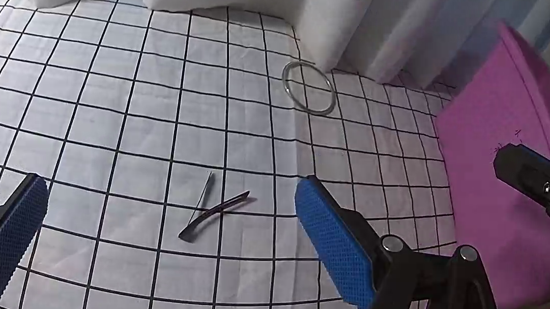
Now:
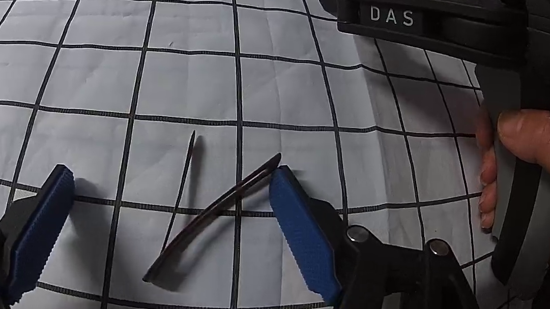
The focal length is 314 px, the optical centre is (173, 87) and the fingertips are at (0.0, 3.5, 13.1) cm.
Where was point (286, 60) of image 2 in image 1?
[252, 135]
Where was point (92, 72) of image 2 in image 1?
[148, 133]
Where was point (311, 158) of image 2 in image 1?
[259, 189]
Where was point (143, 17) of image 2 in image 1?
[175, 101]
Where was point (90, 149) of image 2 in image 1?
[148, 176]
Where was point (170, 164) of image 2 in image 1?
[192, 186]
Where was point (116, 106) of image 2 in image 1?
[163, 154]
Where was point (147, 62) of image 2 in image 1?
[178, 130]
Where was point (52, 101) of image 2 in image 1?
[127, 148]
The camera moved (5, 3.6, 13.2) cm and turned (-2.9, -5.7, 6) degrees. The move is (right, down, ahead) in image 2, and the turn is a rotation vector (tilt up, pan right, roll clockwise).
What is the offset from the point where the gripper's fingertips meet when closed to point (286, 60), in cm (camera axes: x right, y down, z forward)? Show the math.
Same point in image 1: (252, 135)
Lens distortion: small
Without the rotation = (252, 135) rotated by (2.9, 5.7, -6) degrees = (289, 110)
Parallax in y = 110 − 60 = 50 px
Pixels from centre = 110 − 87 = 23 px
Depth = (focal length × move down − pixels from centre × move ahead) ÷ parallax = (314 × 3.6 − 23 × 13.2) ÷ 50 = (1130.4 − 303.6) ÷ 50 = 826.8 ÷ 50 = 16.5 cm
Right of the camera ≈ 6.2 cm
Down from the camera ≈ -1.5 cm
From the fingertips = (right, down, depth) − fingertips = (6.2, -1.5, 16.5) − (0.0, 3.5, 13.1) = (6.2, -5.0, 3.4) cm
Between the fingers? no
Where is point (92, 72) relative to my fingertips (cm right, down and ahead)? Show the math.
Same point in image 1: (148, 133)
Lens distortion: small
Without the rotation = (148, 133) rotated by (2.9, 5.7, -6) degrees = (183, 118)
Parallax in x = 183 − 92 = 91 px
Pixels from centre = 183 − 173 = 10 px
Depth = (focal length × move right − pixels from centre × move ahead) ÷ parallax = (314 × 5 − 10 × 13.2) ÷ 91 = (1570 − 132) ÷ 91 = 1438 ÷ 91 = 15.8 cm
Right of the camera = (x − centre x) × depth ÷ focal length = (92 − 173) × 15.8 ÷ 314 = -4.1 cm
Down from the camera = (y − centre y) × depth ÷ focal length = (72 − 87) × 15.8 ÷ 314 = -0.8 cm
From the fingertips = (right, down, depth) − fingertips = (-4.1, -0.8, 15.8) − (0.0, 3.5, 13.1) = (-4.1, -4.3, 2.7) cm
Between the fingers? no
